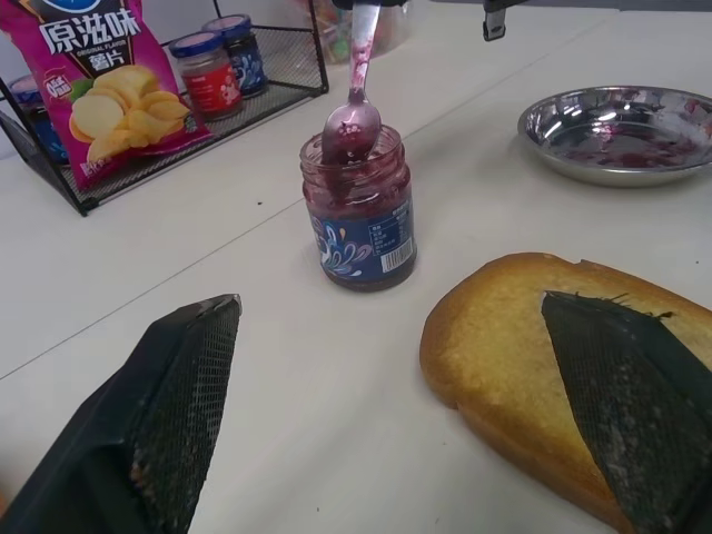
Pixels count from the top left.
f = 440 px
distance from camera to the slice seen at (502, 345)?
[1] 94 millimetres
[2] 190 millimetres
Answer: [2] 190 millimetres
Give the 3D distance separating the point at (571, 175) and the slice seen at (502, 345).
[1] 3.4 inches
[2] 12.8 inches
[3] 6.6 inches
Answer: [3] 6.6 inches
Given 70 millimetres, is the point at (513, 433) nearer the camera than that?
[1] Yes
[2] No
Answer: [2] No
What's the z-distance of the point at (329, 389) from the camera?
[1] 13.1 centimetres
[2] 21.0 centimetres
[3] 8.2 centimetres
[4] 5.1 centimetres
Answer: [2] 21.0 centimetres
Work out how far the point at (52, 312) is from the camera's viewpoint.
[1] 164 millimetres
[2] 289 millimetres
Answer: [2] 289 millimetres
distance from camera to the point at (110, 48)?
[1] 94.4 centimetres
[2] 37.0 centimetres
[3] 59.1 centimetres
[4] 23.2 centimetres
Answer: [2] 37.0 centimetres
